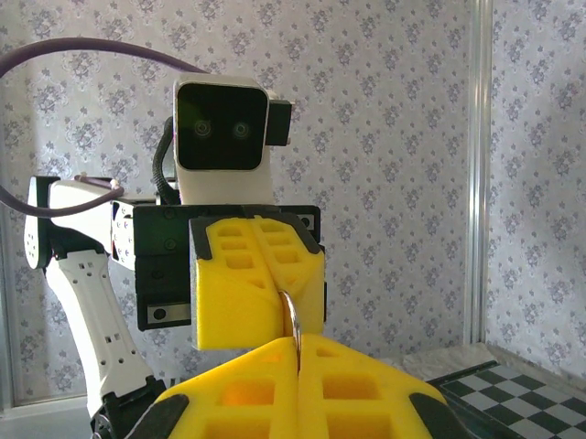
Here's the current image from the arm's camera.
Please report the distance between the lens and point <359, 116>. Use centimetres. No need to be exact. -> 80 centimetres
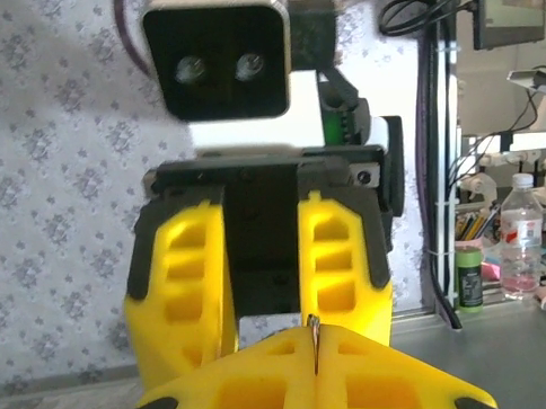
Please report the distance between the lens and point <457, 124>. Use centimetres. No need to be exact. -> 67 centimetres
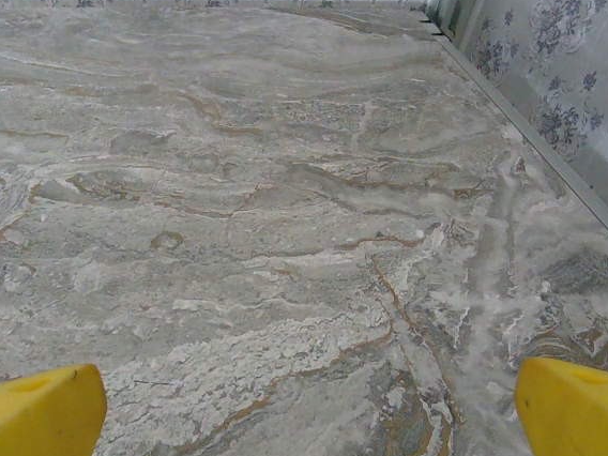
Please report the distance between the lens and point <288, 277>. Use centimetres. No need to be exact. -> 19 centimetres
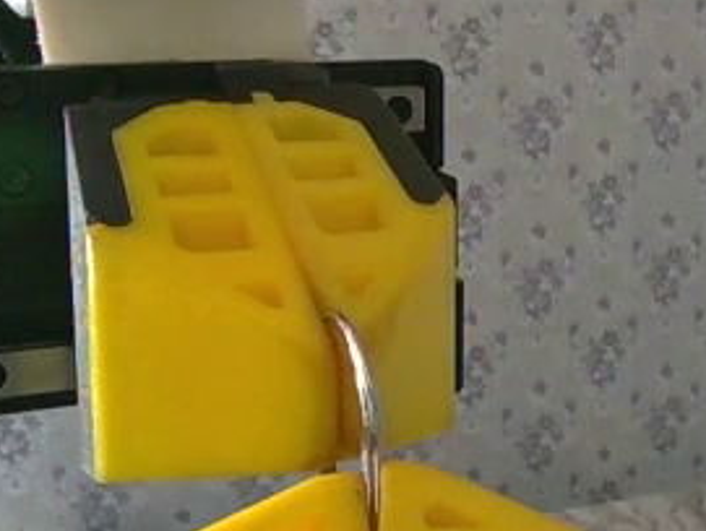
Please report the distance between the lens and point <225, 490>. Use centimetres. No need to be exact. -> 79 centimetres
